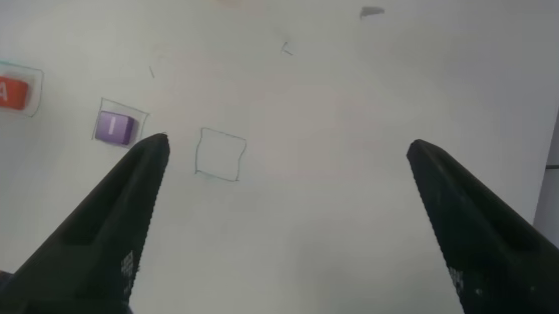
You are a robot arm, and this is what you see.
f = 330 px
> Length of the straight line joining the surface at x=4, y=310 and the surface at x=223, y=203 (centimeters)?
Around 28.2 cm, point to point.
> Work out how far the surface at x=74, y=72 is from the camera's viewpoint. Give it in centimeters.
Depth: 33.3 cm.
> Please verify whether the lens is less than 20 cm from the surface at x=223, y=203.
no
